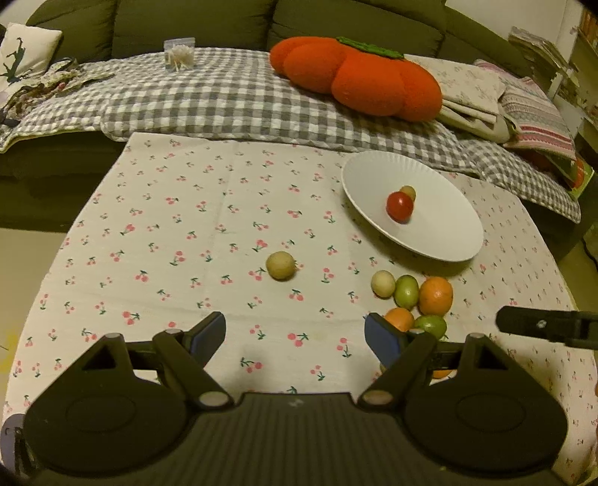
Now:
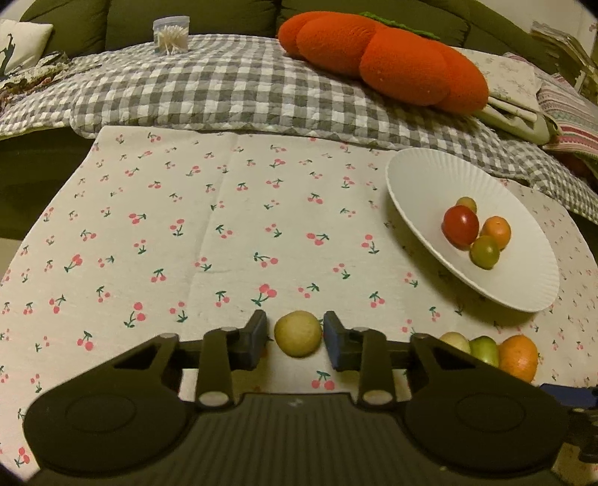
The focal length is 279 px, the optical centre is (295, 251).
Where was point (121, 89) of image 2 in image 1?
[145, 103]
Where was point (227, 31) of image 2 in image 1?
[224, 45]
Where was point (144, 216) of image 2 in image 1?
[176, 199]
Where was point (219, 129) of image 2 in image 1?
[224, 138]
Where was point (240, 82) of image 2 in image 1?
[240, 101]
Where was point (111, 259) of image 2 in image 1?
[156, 226]
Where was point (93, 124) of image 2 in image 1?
[122, 130]
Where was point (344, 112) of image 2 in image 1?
[318, 124]
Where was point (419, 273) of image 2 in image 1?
[363, 236]
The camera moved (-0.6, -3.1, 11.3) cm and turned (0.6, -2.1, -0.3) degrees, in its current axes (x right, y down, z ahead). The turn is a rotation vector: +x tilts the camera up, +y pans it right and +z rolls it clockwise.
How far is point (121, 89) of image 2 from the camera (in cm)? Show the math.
In image 1: (145, 103)
Lens distortion: too large to triangulate
Depth ≈ 27.1 cm
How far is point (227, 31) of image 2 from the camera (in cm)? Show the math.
In image 1: (224, 45)
Lens distortion: too large to triangulate
Depth ≈ 58.3 cm
